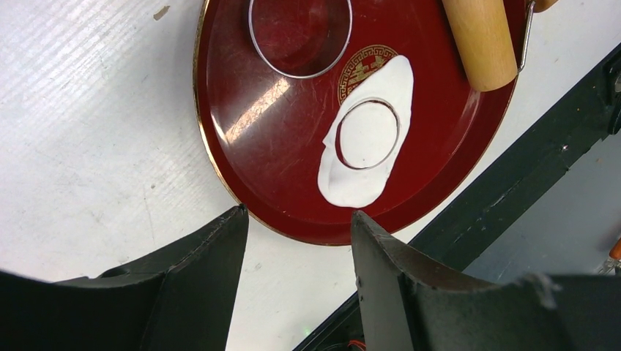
distance from camera to the spot at pixel (391, 129): 12 inches
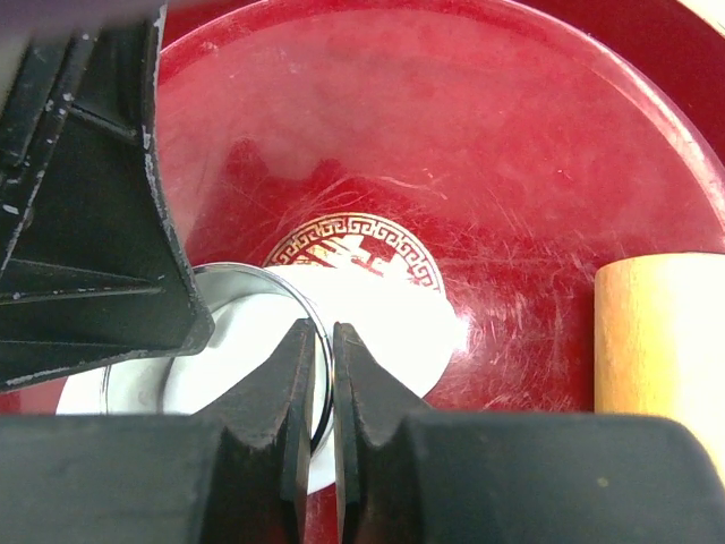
distance from camera to the spot at pixel (176, 183): 8 inches
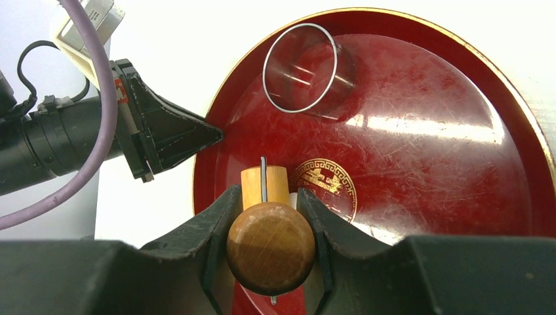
distance from camera to the spot at pixel (477, 99): 7 inches
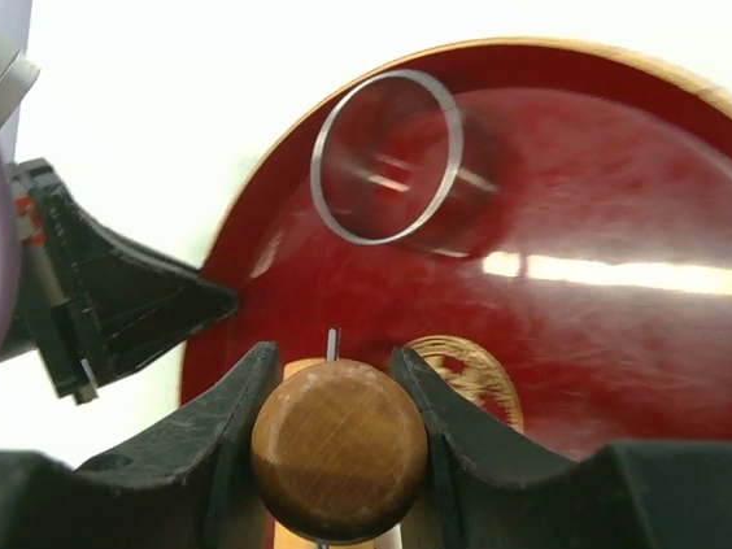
distance from camera to the spot at pixel (541, 422): 8 inches
